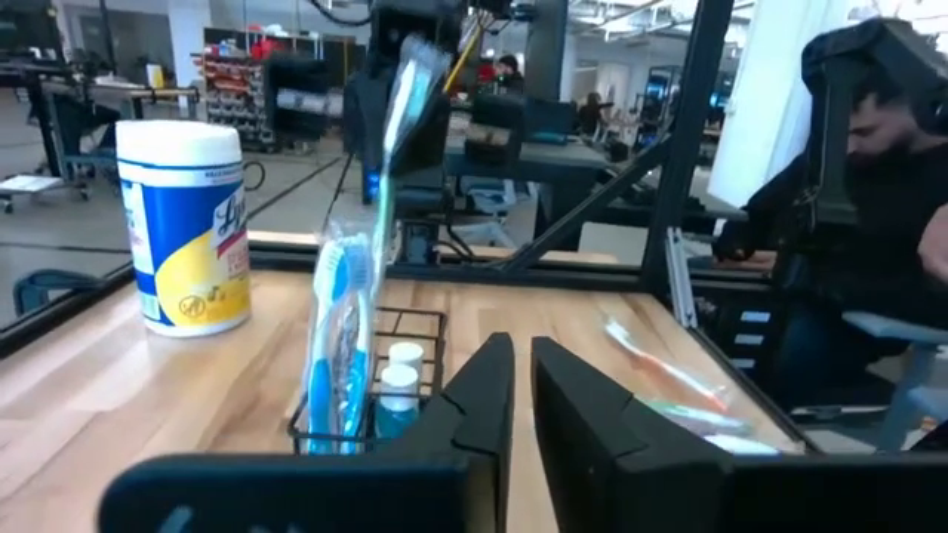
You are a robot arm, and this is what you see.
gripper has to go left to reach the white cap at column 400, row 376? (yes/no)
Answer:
yes
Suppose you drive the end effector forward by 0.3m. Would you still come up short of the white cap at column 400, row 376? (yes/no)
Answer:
no
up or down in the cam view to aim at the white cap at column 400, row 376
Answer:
down
